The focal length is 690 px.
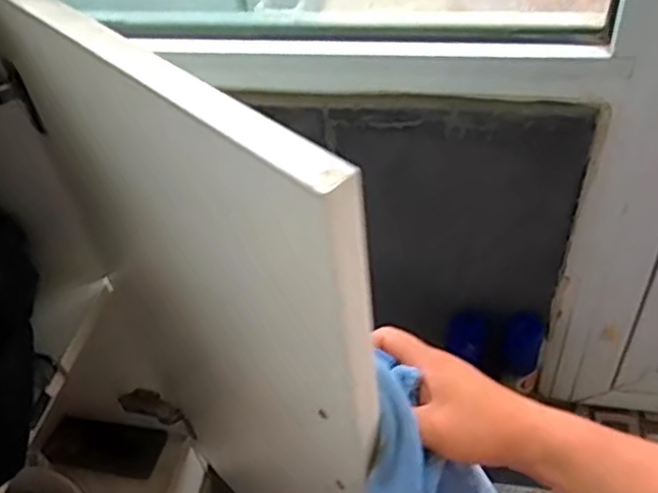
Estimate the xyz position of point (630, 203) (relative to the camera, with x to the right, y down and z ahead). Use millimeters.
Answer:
(333, -47, 765)

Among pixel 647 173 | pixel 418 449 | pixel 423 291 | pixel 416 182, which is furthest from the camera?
pixel 423 291

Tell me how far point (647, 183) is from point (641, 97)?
10.8 cm

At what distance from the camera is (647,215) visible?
775 millimetres

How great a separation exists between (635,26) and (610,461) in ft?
1.367

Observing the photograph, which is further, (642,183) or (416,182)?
(416,182)

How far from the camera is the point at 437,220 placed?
86.3 cm

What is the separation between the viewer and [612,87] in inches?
26.74

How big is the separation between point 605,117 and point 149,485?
69.8 cm

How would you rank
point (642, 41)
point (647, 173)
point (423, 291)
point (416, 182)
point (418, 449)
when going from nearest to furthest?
point (418, 449), point (642, 41), point (647, 173), point (416, 182), point (423, 291)

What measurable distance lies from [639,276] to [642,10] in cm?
35.0

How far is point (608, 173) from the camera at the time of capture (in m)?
0.747

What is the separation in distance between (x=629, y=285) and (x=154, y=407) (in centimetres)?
62.6

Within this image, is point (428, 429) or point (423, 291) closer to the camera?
point (428, 429)

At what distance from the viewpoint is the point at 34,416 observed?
0.589 m

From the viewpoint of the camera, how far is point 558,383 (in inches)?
39.27

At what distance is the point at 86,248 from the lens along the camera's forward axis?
0.693 meters

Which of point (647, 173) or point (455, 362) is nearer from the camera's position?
point (455, 362)

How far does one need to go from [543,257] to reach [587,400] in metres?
0.297

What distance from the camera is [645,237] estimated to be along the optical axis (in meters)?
0.801

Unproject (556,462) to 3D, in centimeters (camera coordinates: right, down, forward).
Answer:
(13.7, 13.0, 40.5)

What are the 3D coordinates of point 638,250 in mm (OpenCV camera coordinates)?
(367, 5, 817)

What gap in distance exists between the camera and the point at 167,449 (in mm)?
922
